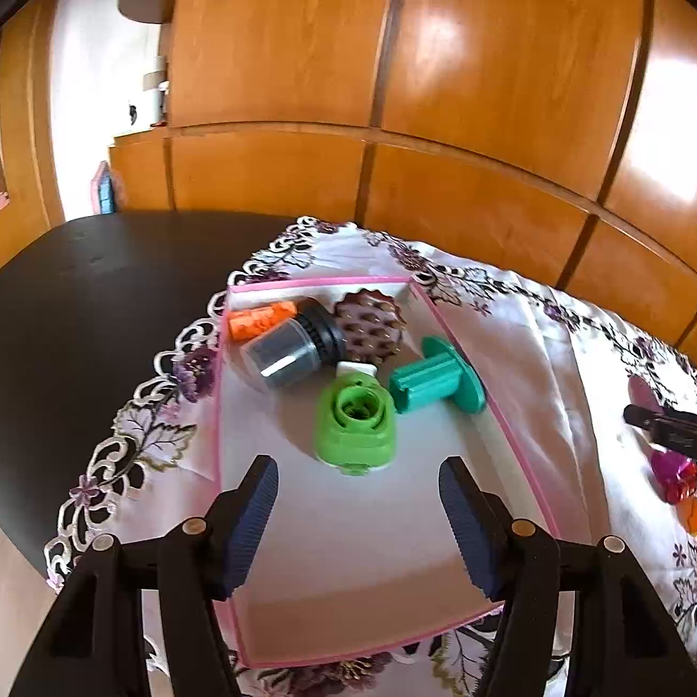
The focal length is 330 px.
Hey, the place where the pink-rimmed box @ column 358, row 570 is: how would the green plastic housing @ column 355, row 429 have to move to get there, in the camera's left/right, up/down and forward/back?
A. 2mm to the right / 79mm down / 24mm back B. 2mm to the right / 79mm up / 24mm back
A. 2mm to the right / 79mm down / 24mm back
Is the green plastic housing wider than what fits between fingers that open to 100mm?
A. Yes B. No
B. No
